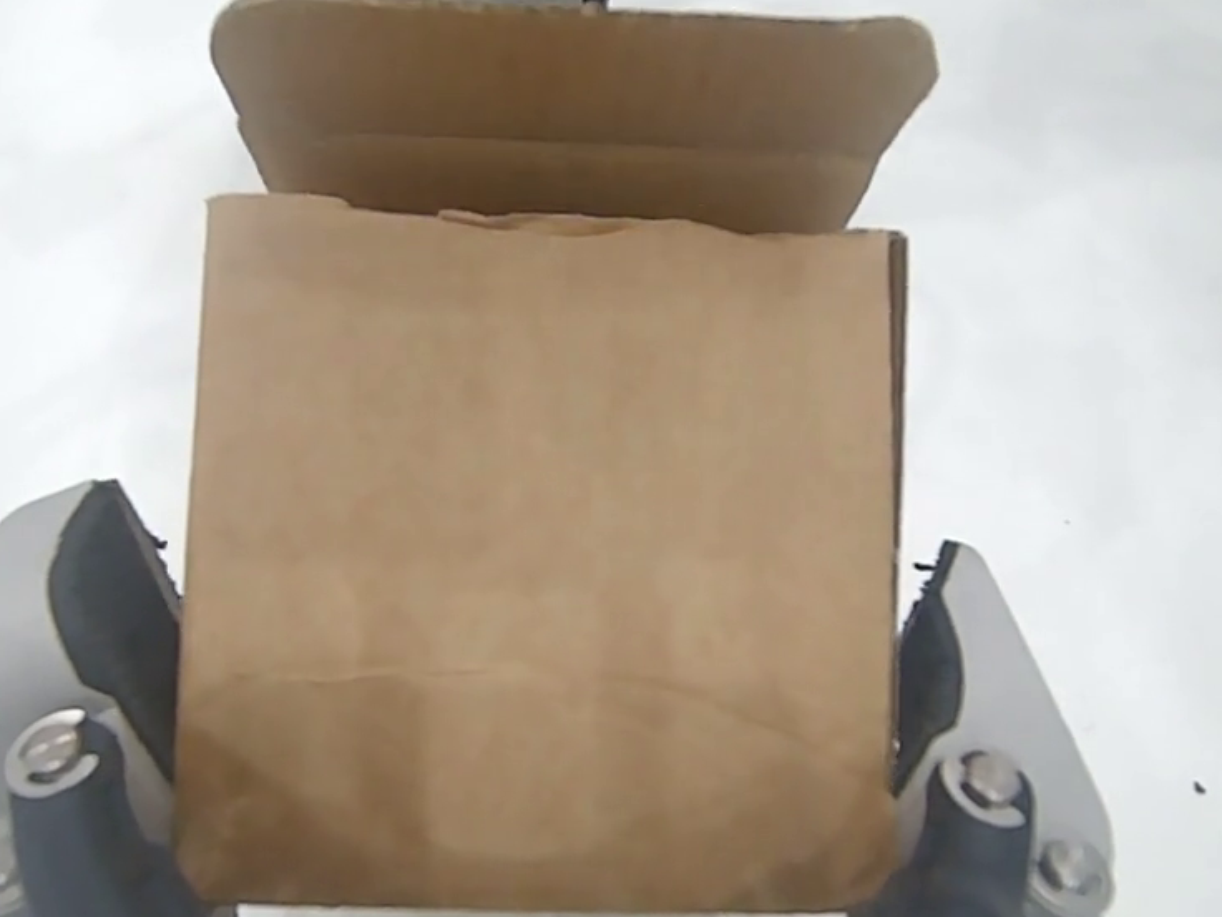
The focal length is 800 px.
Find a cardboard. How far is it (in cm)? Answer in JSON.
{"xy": [552, 397], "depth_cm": 9.5}
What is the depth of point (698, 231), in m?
0.094
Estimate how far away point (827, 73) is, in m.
0.076
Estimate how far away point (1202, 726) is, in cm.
16.4
